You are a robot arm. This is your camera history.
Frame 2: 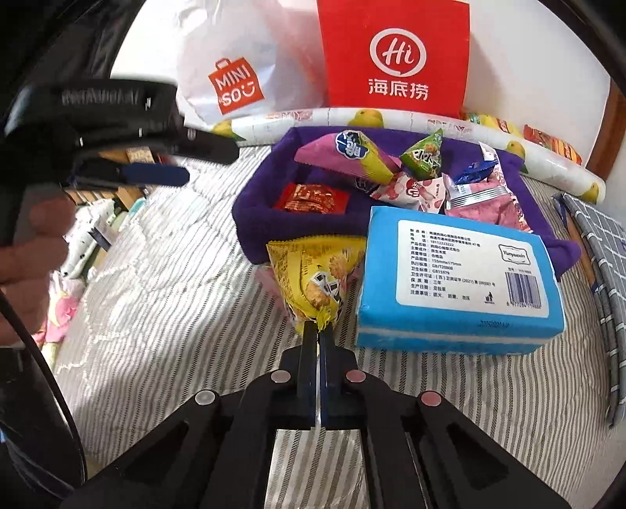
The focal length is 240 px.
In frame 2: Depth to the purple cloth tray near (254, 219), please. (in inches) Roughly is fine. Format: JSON {"answer_in": 8}
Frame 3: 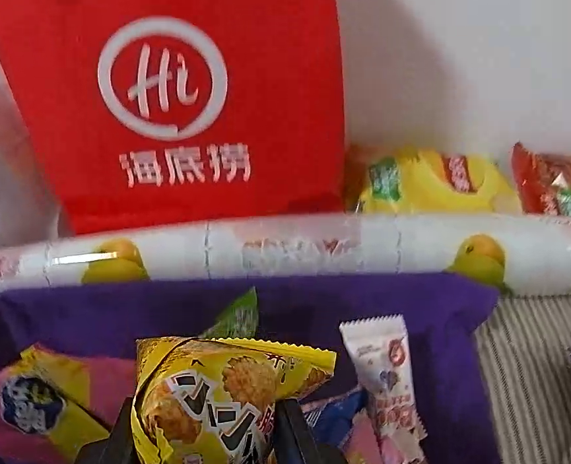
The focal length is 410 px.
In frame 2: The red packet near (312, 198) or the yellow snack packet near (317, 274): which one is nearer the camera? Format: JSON {"answer": "yellow snack packet"}
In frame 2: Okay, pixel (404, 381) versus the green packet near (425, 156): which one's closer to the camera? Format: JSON {"answer": "pixel (404, 381)"}
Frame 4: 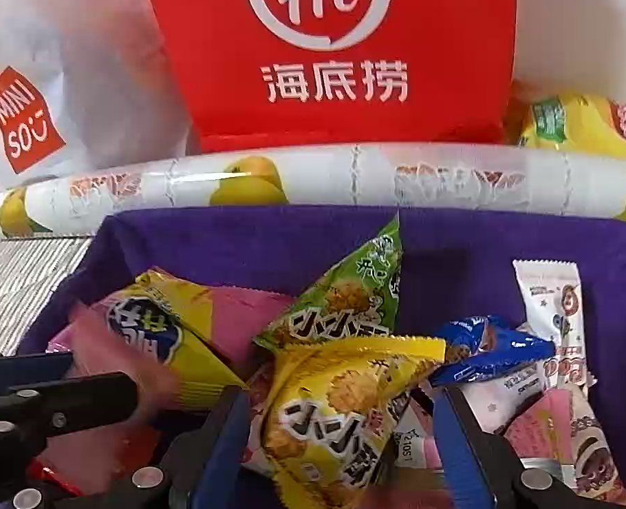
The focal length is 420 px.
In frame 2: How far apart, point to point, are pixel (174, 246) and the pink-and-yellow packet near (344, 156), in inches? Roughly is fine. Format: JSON {"answer_in": 9}
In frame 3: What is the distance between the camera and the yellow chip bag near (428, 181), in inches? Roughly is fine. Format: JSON {"answer_in": 13}
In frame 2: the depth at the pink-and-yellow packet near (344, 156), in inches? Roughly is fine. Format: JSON {"answer_in": 9}
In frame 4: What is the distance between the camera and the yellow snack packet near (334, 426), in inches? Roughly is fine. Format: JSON {"answer_in": 5}
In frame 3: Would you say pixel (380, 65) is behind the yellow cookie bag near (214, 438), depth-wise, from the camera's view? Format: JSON {"answer": true}
